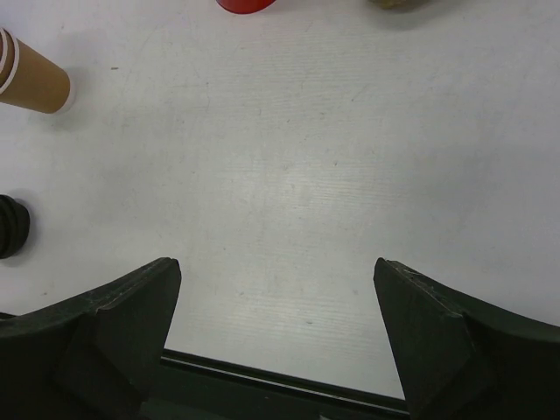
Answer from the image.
The distance from the camera to the spot at pixel x=312, y=371 comes out to 344 mm.
A straight line from the spot at pixel x=393, y=368 to the spot at pixel x=121, y=353 would be 292 mm long.
The image puts the spot at pixel x=38, y=339 at a depth of 64 mm.
In this image, the depth of the spot at pixel x=206, y=16 is roughly 422 mm.
